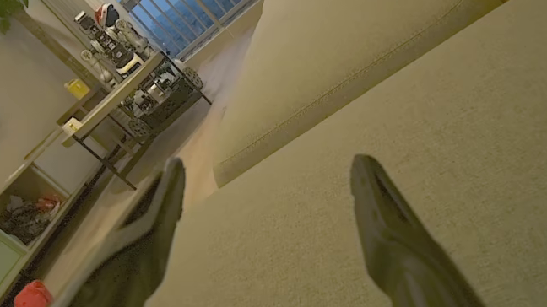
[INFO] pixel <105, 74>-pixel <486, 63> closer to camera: pixel <486, 63>
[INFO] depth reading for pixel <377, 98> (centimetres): 43
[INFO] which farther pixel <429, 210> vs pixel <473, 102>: pixel <473, 102>
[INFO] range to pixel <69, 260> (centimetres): 222
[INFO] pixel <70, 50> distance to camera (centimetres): 333
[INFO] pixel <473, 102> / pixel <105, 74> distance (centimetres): 292
